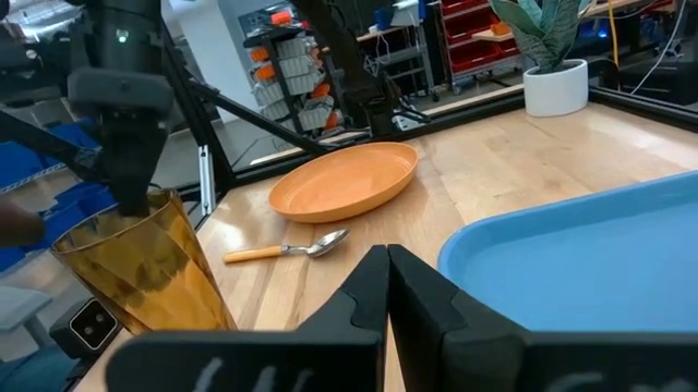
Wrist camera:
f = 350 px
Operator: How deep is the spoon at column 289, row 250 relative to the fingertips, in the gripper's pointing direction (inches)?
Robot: Around 11.6 inches to go.
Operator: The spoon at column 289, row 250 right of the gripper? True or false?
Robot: false
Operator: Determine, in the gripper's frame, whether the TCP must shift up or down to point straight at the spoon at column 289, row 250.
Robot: Go down.
